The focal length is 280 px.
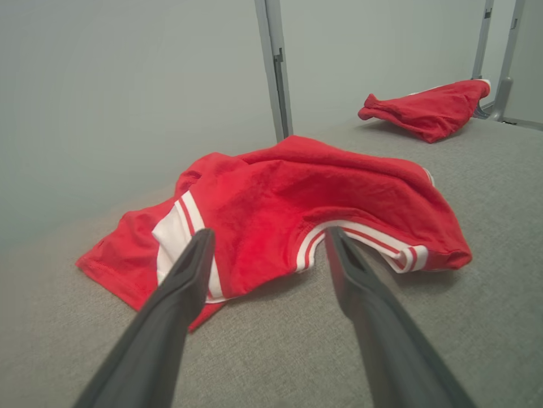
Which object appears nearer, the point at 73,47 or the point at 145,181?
the point at 73,47

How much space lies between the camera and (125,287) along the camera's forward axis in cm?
23.8

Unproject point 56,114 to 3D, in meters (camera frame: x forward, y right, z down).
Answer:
(0.569, -0.443, -0.184)

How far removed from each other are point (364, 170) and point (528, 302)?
157 mm

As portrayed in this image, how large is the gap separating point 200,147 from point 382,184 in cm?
60.7

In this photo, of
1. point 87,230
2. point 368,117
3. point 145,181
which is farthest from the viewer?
point 145,181

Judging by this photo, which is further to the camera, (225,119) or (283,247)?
(225,119)

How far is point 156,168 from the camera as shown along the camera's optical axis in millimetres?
714

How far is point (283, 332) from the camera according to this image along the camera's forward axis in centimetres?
19.3

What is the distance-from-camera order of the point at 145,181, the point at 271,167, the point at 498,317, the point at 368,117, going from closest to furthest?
1. the point at 498,317
2. the point at 271,167
3. the point at 368,117
4. the point at 145,181

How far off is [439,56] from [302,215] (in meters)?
1.159

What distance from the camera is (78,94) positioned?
57.6cm

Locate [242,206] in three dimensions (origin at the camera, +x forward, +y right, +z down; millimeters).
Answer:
(239, -25, 2)

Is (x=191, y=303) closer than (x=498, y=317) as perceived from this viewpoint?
Yes

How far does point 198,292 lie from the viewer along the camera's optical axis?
80mm

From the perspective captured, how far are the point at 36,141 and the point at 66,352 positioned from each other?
1.808 ft

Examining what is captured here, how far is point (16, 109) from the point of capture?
0.532m

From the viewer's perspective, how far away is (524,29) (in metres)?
1.001

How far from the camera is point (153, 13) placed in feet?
1.934

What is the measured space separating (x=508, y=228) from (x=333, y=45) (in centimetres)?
75.9

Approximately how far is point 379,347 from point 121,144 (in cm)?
72.0

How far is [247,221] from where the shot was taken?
9.47 inches

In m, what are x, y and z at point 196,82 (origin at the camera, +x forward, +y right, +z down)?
(0.684, -0.182, -0.293)
